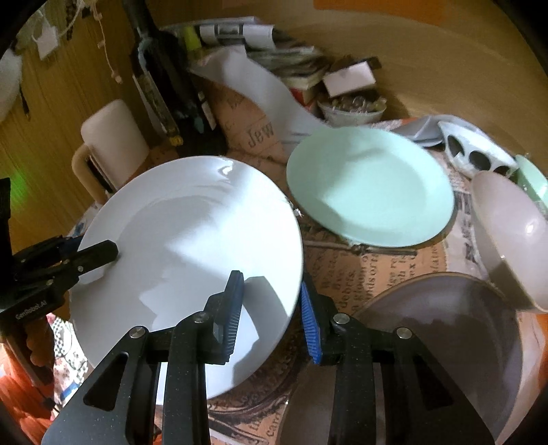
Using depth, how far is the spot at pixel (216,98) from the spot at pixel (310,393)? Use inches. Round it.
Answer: approximately 13 in
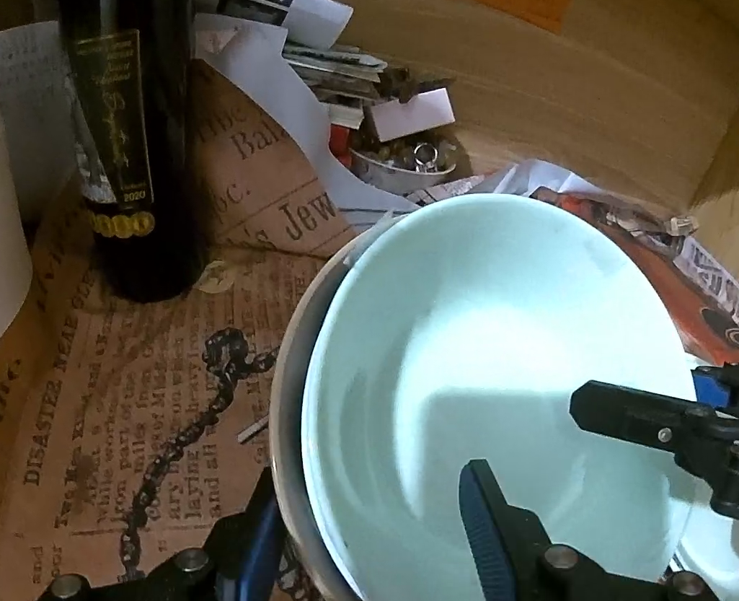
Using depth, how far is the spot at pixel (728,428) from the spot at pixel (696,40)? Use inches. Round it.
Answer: approximately 22 in
